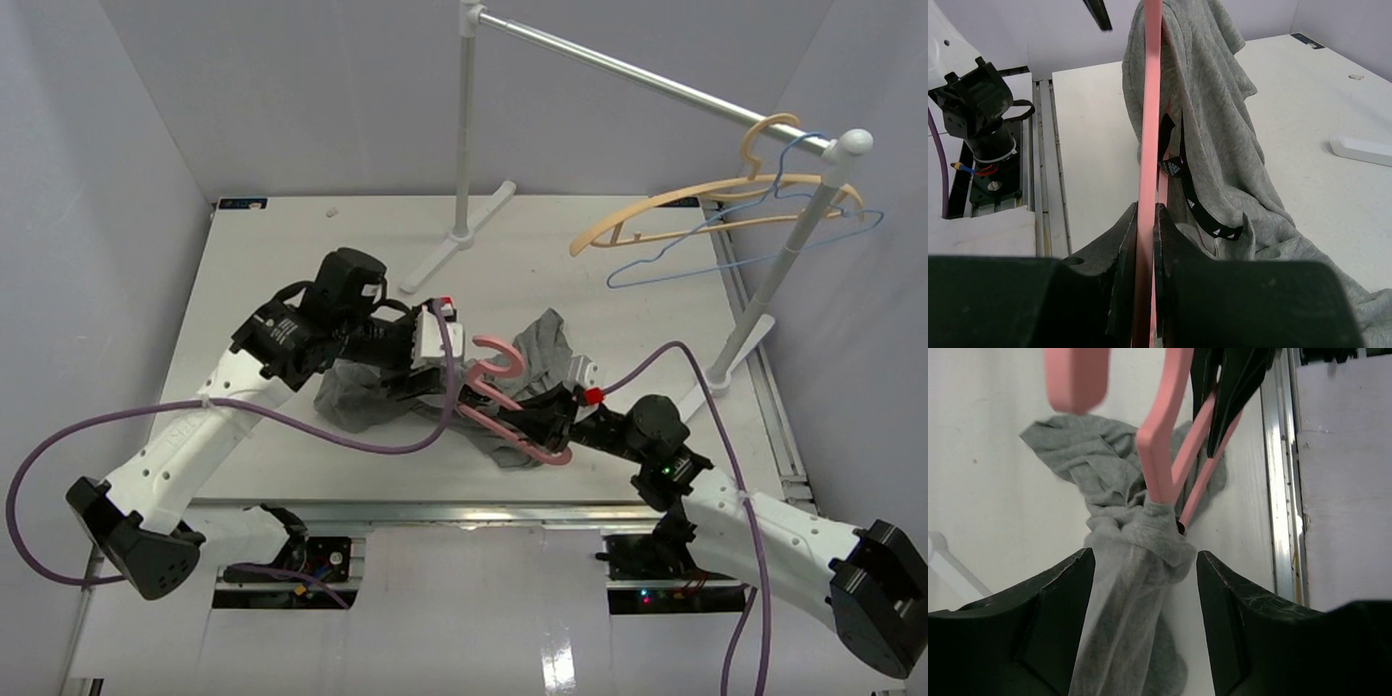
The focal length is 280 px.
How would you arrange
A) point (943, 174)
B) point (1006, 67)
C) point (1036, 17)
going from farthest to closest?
point (1006, 67) → point (1036, 17) → point (943, 174)

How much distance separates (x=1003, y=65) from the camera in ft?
2.174

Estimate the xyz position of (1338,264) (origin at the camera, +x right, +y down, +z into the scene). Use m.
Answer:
(0.207, 0.101, 0.327)

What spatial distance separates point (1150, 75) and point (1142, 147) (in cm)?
3.3

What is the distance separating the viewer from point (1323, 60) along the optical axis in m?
0.690

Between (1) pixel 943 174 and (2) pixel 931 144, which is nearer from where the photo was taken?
(1) pixel 943 174

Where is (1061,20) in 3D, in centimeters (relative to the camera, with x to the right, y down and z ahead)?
(-22.4, -35.9, 64.0)

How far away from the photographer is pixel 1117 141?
0.494 metres

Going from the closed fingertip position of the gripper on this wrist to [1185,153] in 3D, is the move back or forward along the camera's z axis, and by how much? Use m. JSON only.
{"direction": "forward", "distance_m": 0.042}

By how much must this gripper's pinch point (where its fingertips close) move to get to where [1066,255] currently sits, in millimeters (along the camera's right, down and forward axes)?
(-109, 78, 196)

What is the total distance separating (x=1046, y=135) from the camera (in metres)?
0.527

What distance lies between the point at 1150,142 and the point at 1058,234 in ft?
0.973

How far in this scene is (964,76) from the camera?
0.346 meters

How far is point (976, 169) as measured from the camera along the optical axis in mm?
434

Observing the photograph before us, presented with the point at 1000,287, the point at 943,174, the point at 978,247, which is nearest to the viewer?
the point at 1000,287

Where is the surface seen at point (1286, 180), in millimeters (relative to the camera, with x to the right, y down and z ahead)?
(187, 4, 419)

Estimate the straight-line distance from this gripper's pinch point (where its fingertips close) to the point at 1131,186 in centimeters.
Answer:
27.2

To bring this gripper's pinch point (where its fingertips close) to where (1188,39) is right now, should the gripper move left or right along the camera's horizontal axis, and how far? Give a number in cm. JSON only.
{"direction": "right", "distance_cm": 2.3}

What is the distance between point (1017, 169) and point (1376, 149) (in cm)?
56.0

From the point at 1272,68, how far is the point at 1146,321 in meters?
0.701

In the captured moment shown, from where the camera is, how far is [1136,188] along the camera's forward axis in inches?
16.43

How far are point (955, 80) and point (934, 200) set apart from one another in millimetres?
189

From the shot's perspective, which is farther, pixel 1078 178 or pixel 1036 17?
pixel 1036 17

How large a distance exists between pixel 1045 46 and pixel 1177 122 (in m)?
0.627

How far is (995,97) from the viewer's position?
0.382m

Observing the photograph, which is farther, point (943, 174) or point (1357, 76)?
point (1357, 76)

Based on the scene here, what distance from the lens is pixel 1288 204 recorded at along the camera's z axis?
0.388 m
